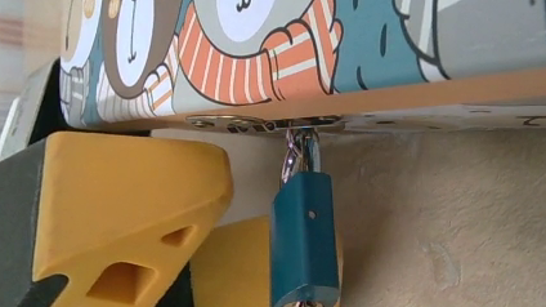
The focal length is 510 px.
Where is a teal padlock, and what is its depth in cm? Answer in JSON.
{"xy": [303, 227], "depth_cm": 9.4}
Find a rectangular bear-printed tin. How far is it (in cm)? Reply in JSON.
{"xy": [377, 10], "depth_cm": 5.7}
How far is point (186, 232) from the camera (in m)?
0.101
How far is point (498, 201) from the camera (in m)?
0.128
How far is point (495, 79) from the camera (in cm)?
4.9
